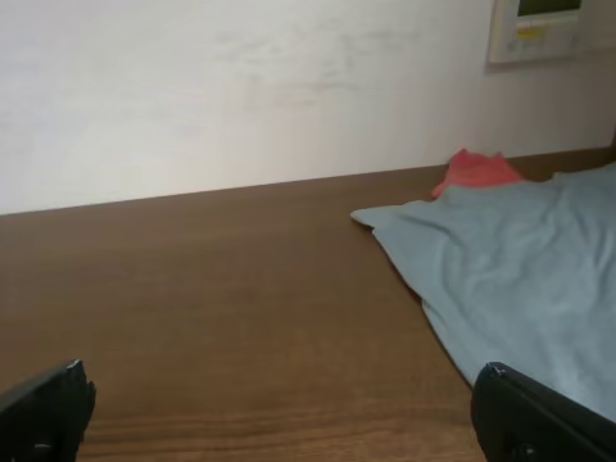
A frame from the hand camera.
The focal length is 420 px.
Identify whichever of the surface at [96, 163] and the surface at [584, 321] lies farther from the camera.
Options: the surface at [584, 321] | the surface at [96, 163]
the surface at [96, 163]
The surface at [490, 144] or the surface at [469, 227]: which one is farther away from the camera?
Options: the surface at [469, 227] | the surface at [490, 144]
the surface at [490, 144]
If I'm looking through this camera, how far away is the surface at [229, 40]?
Options: 527 millimetres | 1601 millimetres | 302 millimetres | 918 millimetres
527 millimetres
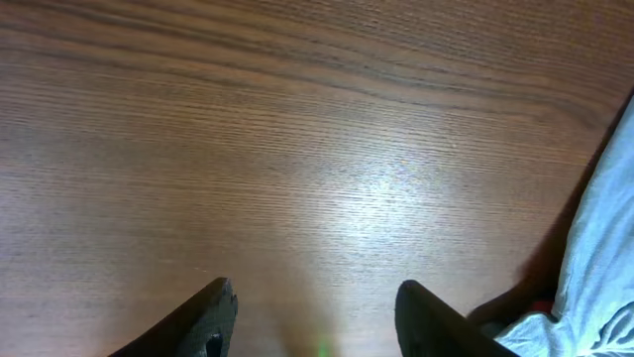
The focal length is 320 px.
Identify whichever of the surface at [434, 205] and the surface at [381, 111] lies farther from the camera.
Options: the surface at [381, 111] | the surface at [434, 205]
the surface at [434, 205]
The surface at [197, 266] or the surface at [219, 148]: which one is farther away from the camera?
Options: the surface at [197, 266] | the surface at [219, 148]
the surface at [197, 266]
If I'm looking through this camera, how far away is the surface at [146, 187]?
Options: 339 millimetres | 195 millimetres | 588 millimetres
195 millimetres
